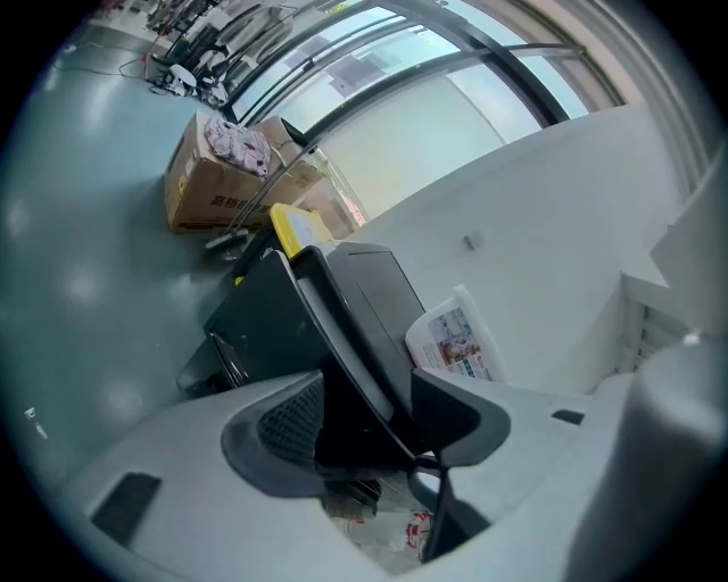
[request] Tell me the distance from the viewpoint to the point at (226, 322). Roughly is fine.
[reply] Approximately 12 cm
[request] For this image, determine the depth of the point at (234, 198). Roughly is fine.
[reply] Approximately 71 cm
[request] What is the depth value of the point at (342, 143)? Roughly is fine.
[reply] Approximately 112 cm
[request] What's the depth to the point at (275, 327)? Roughly is fine.
[reply] Approximately 11 cm
